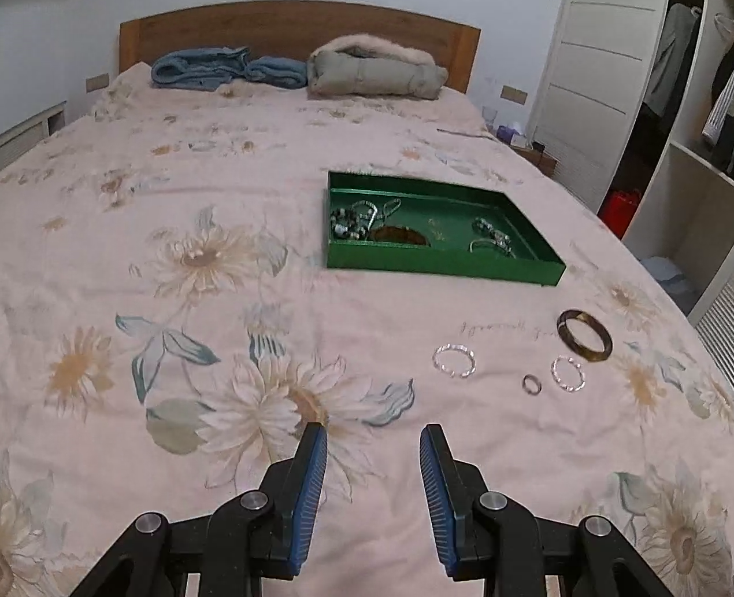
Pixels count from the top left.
Need the farther of pixel (320, 346) and pixel (201, 385) from the camera.
pixel (320, 346)
What's the spatial distance between pixel (456, 120) and pixel (482, 334)?
about 116.0cm
How much distance separates the camera from pixel (482, 334)?
about 32.8cm
is the camera less than 20cm away from pixel (615, 297)
(Y/N)
N
Estimate, in the real 3D scene, the distance from pixel (201, 385) to pixel (337, 113).
about 102.5cm
Of the two, pixel (379, 32) and pixel (337, 113), which one is farther back?
pixel (379, 32)
distance camera pixel (456, 120)
about 121.1cm
